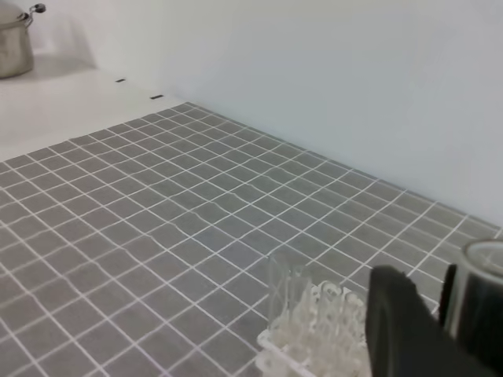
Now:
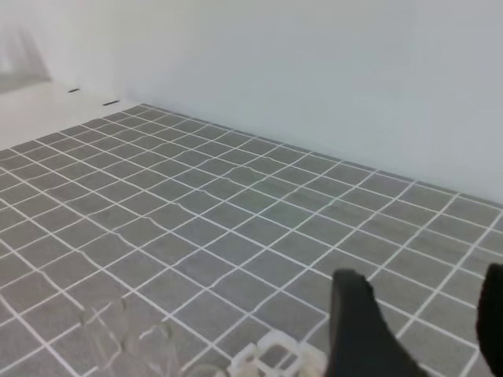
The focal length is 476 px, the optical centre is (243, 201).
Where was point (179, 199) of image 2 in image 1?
[215, 199]
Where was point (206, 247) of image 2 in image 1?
[240, 239]
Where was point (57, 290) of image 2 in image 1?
[138, 263]
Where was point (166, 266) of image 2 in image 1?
[212, 252]
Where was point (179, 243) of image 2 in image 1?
[221, 235]
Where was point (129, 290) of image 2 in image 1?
[189, 267]
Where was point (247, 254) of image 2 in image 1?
[272, 246]
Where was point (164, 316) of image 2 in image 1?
[216, 286]
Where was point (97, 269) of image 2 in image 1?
[163, 249]
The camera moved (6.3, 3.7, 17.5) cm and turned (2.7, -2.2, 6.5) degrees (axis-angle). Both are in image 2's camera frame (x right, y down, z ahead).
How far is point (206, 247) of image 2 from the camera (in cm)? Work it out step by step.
Same point in image 1: (240, 239)
Lens distortion: small
With the camera's turn undone = (240, 239) rotated by (-2.7, 2.2, -6.5) degrees = (264, 261)
Disparity in x = 264 - 206 = 58 px
Pixels from centre = 264 - 243 = 21 px
Depth = (focal length × move right - pixels from centre × move ahead) / disparity = (476 × 6.3 - 21 × 17.5) / 58 = (2998.8 - 367.5) / 58 = 2631.3 / 58 = 45.4 cm
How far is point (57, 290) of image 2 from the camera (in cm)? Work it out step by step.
Same point in image 1: (138, 263)
Lens distortion: small
With the camera's turn undone = (138, 263) rotated by (-2.7, 2.2, -6.5) degrees = (165, 296)
Disparity in x = 165 - 57 = 108 px
Pixels from centre = 165 - 243 = -78 px
Depth = (focal length × move right - pixels from centre × move ahead) / disparity = (476 × 6.3 - (-78) × 17.5) / 108 = (2998.8 - (-1365)) / 108 = 4363.8 / 108 = 40.4 cm
